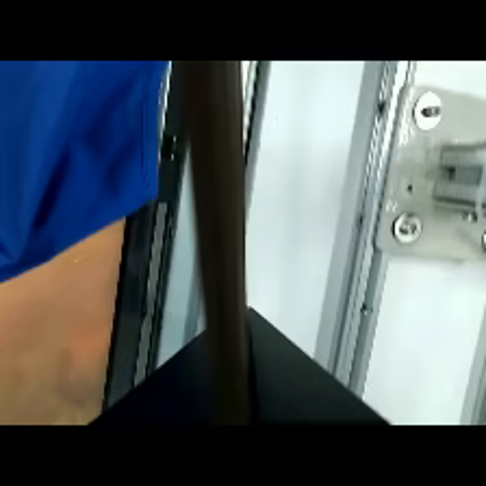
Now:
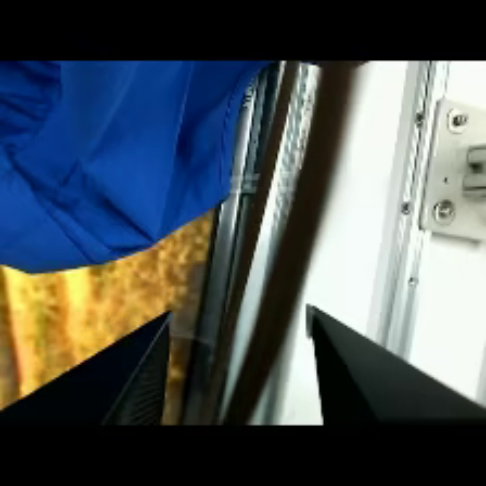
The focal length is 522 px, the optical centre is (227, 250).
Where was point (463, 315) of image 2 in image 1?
[434, 344]
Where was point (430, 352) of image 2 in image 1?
[391, 387]
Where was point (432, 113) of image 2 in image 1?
[395, 103]
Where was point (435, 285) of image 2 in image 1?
[397, 311]
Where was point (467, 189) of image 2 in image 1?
[438, 200]
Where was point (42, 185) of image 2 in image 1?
out of view
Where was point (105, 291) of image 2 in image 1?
out of view
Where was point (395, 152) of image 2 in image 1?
[346, 154]
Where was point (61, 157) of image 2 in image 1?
out of view
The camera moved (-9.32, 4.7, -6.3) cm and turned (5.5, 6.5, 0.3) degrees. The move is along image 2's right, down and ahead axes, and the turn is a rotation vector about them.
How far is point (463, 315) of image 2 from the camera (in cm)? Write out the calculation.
In image 1: (434, 344)
Lens distortion: small
Without the rotation = (434, 344) rotated by (-5.5, -6.5, -0.3) degrees = (372, 391)
Shift in x = 372 - 463 = -91 px
Pixels from centre = 372 - 227 = 145 px
Depth = (focal length * move right - pixels from centre * move ahead) / shift = (522 * (-9.32) - 145 * (-6.3)) / (-91) = (-4865.04 - (-913.5)) / (-91) = -3951.54 / (-91) = 43.4 cm
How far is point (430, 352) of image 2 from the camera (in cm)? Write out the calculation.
In image 1: (391, 387)
Lens distortion: small
Without the rotation = (391, 387) rotated by (-5.5, -6.5, -0.3) degrees = (333, 437)
Shift in x = 333 - 430 = -97 px
Pixels from centre = 333 - 227 = 106 px
Depth = (focal length * move right - pixels from centre * move ahead) / shift = (522 * (-9.32) - 106 * (-6.3)) / (-97) = (-4865.04 - (-667.8)) / (-97) = -4197.24 / (-97) = 43.3 cm
